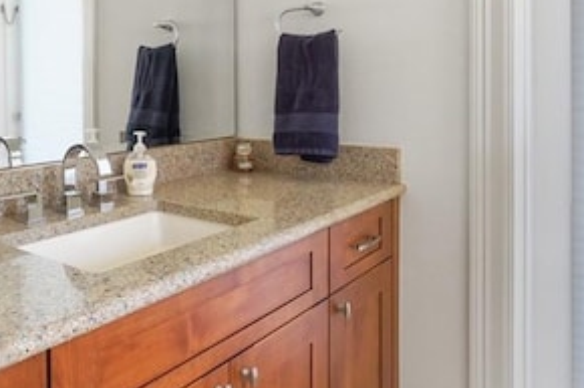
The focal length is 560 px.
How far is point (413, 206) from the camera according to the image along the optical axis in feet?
5.64

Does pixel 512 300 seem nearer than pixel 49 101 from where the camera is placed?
No

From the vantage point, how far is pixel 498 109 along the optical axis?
5.13 ft

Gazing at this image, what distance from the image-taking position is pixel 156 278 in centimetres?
83

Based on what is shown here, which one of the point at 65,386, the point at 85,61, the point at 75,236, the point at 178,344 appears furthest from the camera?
the point at 85,61

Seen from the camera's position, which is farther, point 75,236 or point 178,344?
point 75,236

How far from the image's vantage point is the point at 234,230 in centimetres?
113

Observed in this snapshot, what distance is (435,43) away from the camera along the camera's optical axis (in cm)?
161

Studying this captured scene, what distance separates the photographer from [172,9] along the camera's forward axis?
1.71 m

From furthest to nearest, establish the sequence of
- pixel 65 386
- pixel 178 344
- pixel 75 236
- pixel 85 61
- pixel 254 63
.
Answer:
1. pixel 254 63
2. pixel 85 61
3. pixel 75 236
4. pixel 178 344
5. pixel 65 386

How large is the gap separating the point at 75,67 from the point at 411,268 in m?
1.10

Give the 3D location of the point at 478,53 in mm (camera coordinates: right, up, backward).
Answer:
(456, 371, -1550)

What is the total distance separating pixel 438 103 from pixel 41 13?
43.1 inches

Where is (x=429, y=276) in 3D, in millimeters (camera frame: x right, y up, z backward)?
(353, -212, -1732)

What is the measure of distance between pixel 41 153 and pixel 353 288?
2.73 feet

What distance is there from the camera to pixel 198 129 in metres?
1.82

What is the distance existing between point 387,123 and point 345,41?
0.27 metres

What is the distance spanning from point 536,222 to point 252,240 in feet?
3.04

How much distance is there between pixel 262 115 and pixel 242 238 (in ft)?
2.95

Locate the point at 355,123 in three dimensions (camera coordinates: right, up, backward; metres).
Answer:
(0.17, 0.22, -1.75)

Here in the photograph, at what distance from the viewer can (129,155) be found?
1453 millimetres

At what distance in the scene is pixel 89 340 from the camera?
2.39 ft

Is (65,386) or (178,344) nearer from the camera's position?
(65,386)
